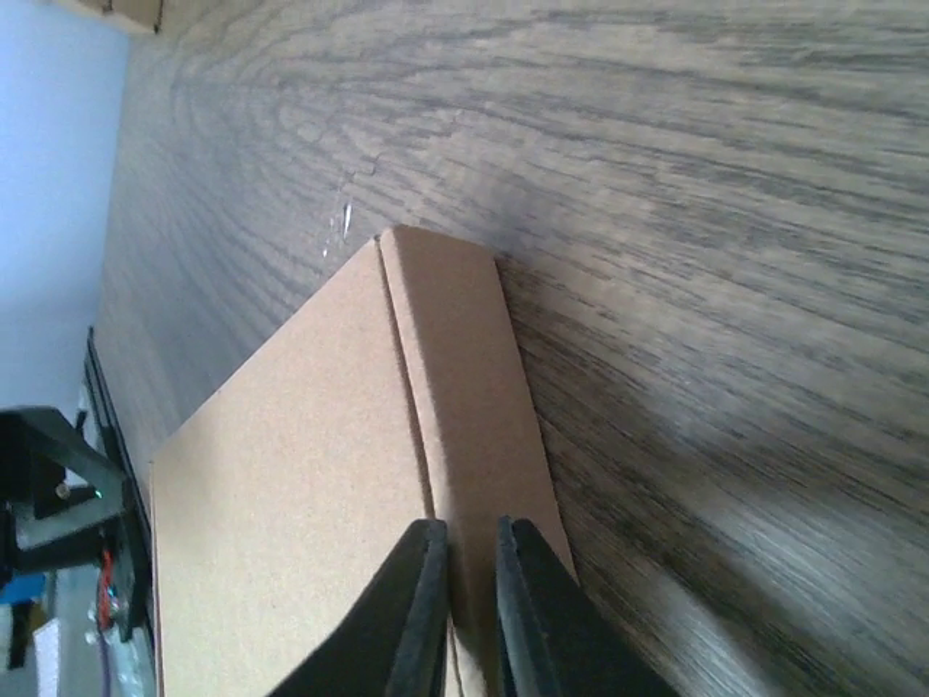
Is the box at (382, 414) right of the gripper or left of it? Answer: Left
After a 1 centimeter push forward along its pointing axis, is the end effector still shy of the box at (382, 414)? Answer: Yep
